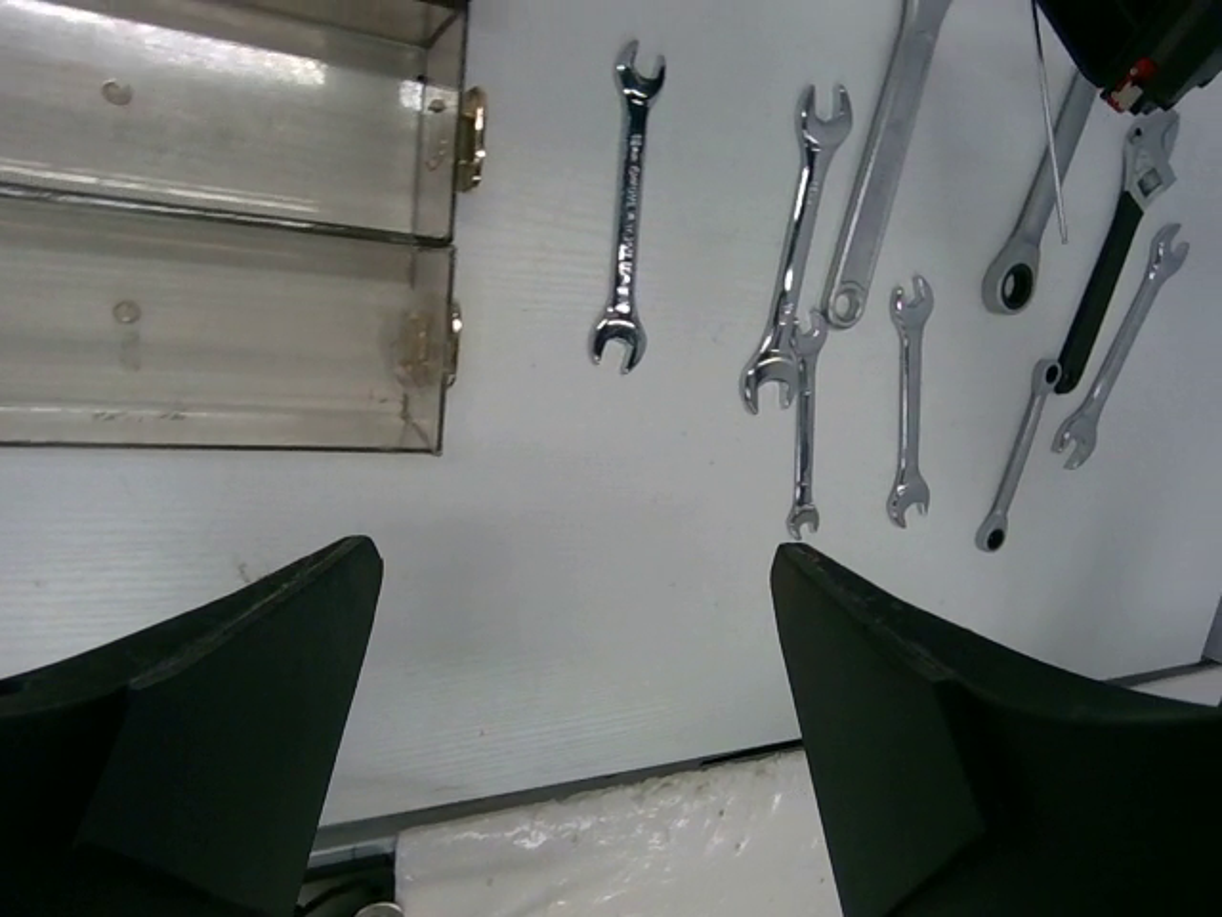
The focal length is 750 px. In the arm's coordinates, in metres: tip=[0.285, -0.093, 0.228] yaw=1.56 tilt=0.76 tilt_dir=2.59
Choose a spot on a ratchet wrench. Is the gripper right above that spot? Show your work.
Ratchet wrench: pixel (875, 186)
Where the gripper would land: (386, 401)
Offset right in the picture ≈ 0.263 m
Offset up in the picture ≈ 0.104 m
Picture right, in the arm's axes = (cos(yaw), sin(yaw)) = (cos(1.56), sin(1.56)) = (0.011, 1.000)
Picture up, in the arm's axes = (-sin(yaw), cos(yaw)) = (-1.000, 0.011)
Move = offset right × picture right + offset up × picture up = 0.263 × (0.011, 1.000) + 0.104 × (-1.000, 0.011) = (-0.101, 0.264) m
Goal = tip + move = (0.285, -0.093) + (-0.101, 0.264) = (0.184, 0.171) m
Length of the move = √((-0.101)² + 0.264²) = 0.283 m
Lined up (within 0.02 m)? 0.283 ≥ 0.02, so no
